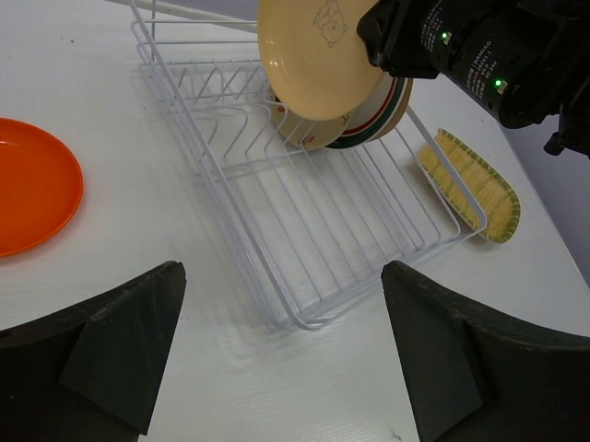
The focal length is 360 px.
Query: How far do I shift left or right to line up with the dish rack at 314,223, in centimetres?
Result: right: 2.9
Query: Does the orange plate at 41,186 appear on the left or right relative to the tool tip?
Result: left
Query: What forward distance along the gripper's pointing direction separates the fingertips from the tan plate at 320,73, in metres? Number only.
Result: 0.288
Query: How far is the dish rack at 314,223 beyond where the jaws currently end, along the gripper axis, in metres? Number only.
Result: 0.223
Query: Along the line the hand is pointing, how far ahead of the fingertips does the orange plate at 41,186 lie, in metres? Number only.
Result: 0.170
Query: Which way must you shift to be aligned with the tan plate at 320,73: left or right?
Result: right
